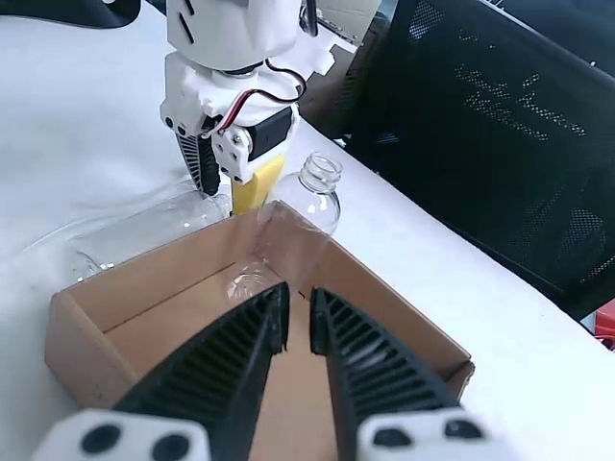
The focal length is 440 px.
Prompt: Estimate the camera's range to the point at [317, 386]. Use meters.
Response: 0.255 m

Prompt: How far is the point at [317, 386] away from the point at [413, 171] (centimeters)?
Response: 41.3 cm

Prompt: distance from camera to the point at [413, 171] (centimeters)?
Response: 60.3 cm

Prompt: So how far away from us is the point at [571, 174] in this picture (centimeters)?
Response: 49.9 cm

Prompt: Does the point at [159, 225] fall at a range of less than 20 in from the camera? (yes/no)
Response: Yes

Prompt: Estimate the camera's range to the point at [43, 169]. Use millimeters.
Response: 313 mm

